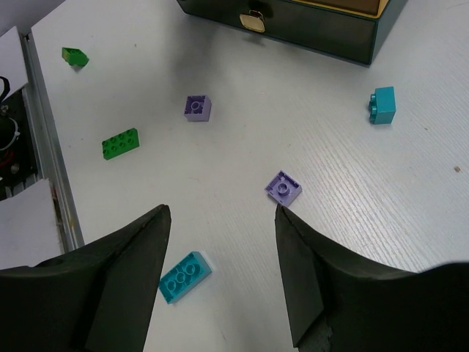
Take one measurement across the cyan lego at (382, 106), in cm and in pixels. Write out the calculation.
True span ≈ 4.1 cm
Edge pixels: (382, 88), (382, 123)
Span in the image = 123 − 88 = 35 px
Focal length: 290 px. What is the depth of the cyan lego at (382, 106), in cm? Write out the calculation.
Distance from the camera = focal length × true span / span in the image = 290 × 4.1 / 35 = 34.0 cm
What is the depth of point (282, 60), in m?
0.415
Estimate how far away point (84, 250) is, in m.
0.087
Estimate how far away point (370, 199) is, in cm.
33.0
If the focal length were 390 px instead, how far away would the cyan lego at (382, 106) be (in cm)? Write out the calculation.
Distance from the camera = focal length × true span / span in the image = 390 × 4.1 / 35 = 45.7 cm
